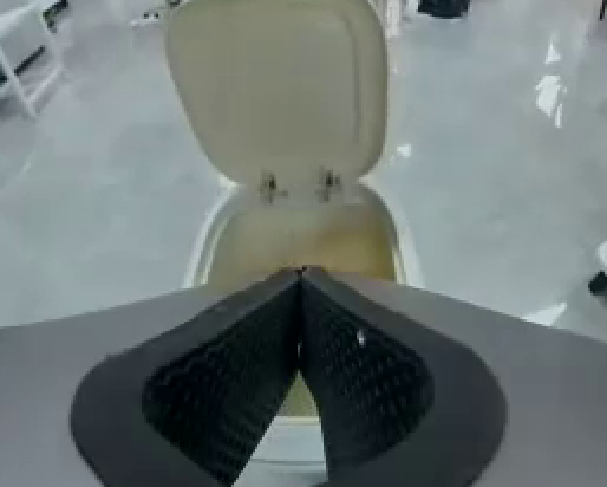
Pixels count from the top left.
From where the camera sits, does the spot at (442,147) lie nearer than the spot at (452,20)? Yes or no?
Answer: Yes.
the depth at the spot at (577,202)? Answer in inches.
Answer: 30.7 in.
camera to the spot at (376,138) longer than camera to the spot at (591,180)? Yes or no?
Answer: No.
Please tell me the depth of the spot at (149,280) as seen from the camera. Answer in inches.
Answer: 32.7 in.
